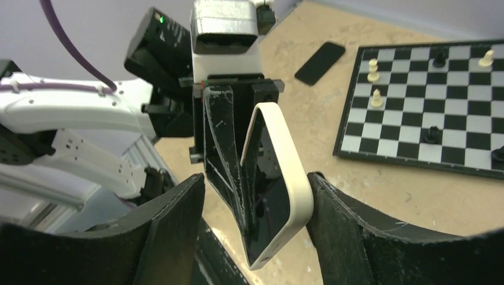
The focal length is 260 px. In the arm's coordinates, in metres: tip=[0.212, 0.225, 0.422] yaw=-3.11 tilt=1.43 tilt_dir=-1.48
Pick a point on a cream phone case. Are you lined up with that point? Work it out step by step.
Cream phone case: pixel (298, 186)
Spot straight below the gripper: (339, 278)
Offset right in the image ≈ 0.030 m (measured parallel to the ground, though from here the point appears left of the landing spot)
Offset up in the image ≈ -0.008 m (measured parallel to the ground, though from here the point appears above the landing spot)
Image right, in the arm's axes = (cos(yaw), sin(yaw)) = (cos(-3.11), sin(-3.11)) = (-1.000, -0.032)
Image up, in the arm's axes = (-sin(yaw), cos(yaw)) = (0.032, -1.000)
Move = offset right × image right + offset up × image up = 0.030 × (-1.000, -0.032) + (-0.008) × (0.032, -1.000) = (-0.030, 0.007) m
Goal = tip + move = (0.212, 0.225) + (-0.030, 0.007) = (0.182, 0.232) m
Distance to move = √((-0.030)² + 0.007²) = 0.031 m
Lined up (within 0.02 m)? 0.031 ≥ 0.02, so no
